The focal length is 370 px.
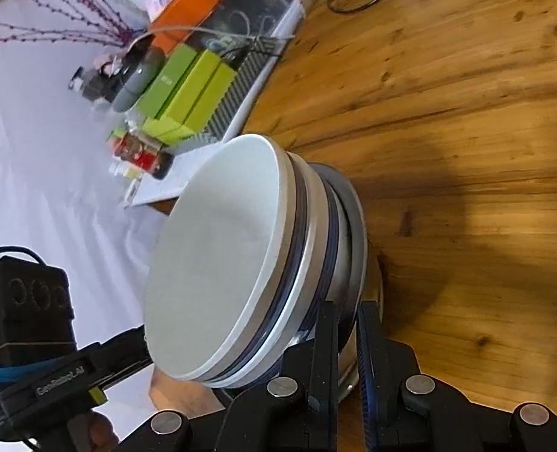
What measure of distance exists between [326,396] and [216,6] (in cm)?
74.5

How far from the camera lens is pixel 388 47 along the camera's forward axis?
342 millimetres

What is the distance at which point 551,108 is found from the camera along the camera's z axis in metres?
0.171

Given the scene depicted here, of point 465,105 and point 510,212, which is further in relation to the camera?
point 465,105

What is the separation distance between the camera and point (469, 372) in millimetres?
158

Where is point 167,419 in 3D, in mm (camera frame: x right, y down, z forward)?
(-26, 42, 71)

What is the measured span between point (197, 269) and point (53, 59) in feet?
4.012

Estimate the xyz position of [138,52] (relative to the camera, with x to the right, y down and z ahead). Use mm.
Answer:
(-282, -328, 627)

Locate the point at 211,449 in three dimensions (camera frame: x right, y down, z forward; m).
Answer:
(-0.016, 0.046, 0.067)

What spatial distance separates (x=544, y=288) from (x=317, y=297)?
0.381 ft

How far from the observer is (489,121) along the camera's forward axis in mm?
208

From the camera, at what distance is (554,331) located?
13.1 centimetres

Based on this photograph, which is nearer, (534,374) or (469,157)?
(534,374)

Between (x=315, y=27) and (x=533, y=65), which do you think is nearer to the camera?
(x=533, y=65)

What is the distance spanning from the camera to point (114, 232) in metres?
1.184

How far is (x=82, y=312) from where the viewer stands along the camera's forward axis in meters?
1.135

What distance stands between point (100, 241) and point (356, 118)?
3.559 feet

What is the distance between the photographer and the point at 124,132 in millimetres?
1009

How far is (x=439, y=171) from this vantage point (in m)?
0.227

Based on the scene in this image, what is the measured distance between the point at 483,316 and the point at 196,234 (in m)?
0.157

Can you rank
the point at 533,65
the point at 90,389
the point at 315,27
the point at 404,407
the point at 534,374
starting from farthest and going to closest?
the point at 315,27 → the point at 533,65 → the point at 90,389 → the point at 534,374 → the point at 404,407

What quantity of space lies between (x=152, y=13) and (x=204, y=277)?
0.723 meters

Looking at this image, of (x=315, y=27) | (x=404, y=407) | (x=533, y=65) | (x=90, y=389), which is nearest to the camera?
(x=404, y=407)
